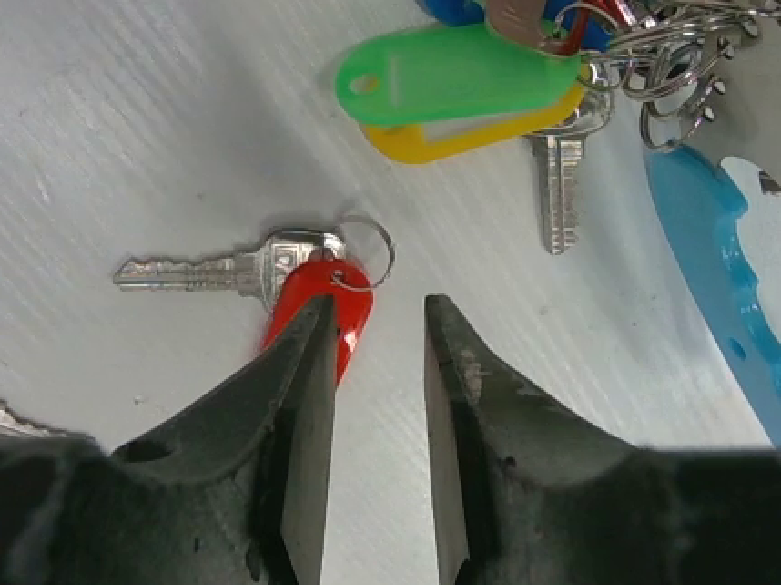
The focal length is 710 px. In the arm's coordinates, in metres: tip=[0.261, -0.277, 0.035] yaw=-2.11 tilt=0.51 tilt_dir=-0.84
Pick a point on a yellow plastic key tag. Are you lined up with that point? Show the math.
Yellow plastic key tag: at (406, 144)
Going straight down, the gripper lands at: (362, 260)
Offset right in the picture ≈ 0.009 m
Offset up in the picture ≈ 0.030 m
Picture right, in the arm's axes = (cos(yaw), sin(yaw)) = (cos(-2.11), sin(-2.11)) = (-0.513, -0.858)
Picture up, in the arm's axes = (-sin(yaw), cos(yaw)) = (0.858, -0.513)
Move = offset right · picture right + offset up · picture up = 0.009 · (-0.513, -0.858) + 0.030 · (0.858, -0.513) = (0.021, -0.023) m
New position = tip + move = (0.261, -0.277) + (0.021, -0.023) = (0.282, -0.300) m
Distance to move = √(0.021² + (-0.023)²) = 0.031 m
Lined up (within 0.02 m)? 0.031 ≥ 0.02, so no
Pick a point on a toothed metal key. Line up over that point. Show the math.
Toothed metal key: at (257, 272)
Going straight down, the gripper lands at: (362, 260)
Offset right in the picture ≈ -0.025 m
Offset up in the picture ≈ -0.001 m
Picture right, in the arm's axes = (cos(yaw), sin(yaw)) = (cos(-2.11), sin(-2.11)) = (-0.513, -0.858)
Picture up, in the arm's axes = (-sin(yaw), cos(yaw)) = (0.858, -0.513)
Move = offset right · picture right + offset up · picture up = -0.025 · (-0.513, -0.858) + (-0.001) · (0.858, -0.513) = (0.012, 0.022) m
New position = tip + move = (0.261, -0.277) + (0.012, 0.022) = (0.273, -0.255) m
Distance to move = √(0.012² + 0.022²) = 0.025 m
Lined up before the move (within 0.02 m)? 0.025 ≥ 0.02, so no
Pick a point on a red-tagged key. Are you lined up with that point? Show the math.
Red-tagged key: at (317, 277)
Going straight down, the gripper lands at: (362, 260)
Offset right in the picture ≈ -0.011 m
Offset up in the picture ≈ -0.002 m
Picture right, in the arm's axes = (cos(yaw), sin(yaw)) = (cos(-2.11), sin(-2.11)) = (-0.513, -0.858)
Picture up, in the arm's axes = (-sin(yaw), cos(yaw)) = (0.858, -0.513)
Move = offset right · picture right + offset up · picture up = -0.011 · (-0.513, -0.858) + (-0.002) · (0.858, -0.513) = (0.004, 0.010) m
New position = tip + move = (0.261, -0.277) + (0.004, 0.010) = (0.265, -0.267) m
Distance to move = √(0.004² + 0.010²) = 0.011 m
Lined up (within 0.02 m)? 0.011 < 0.02, so yes
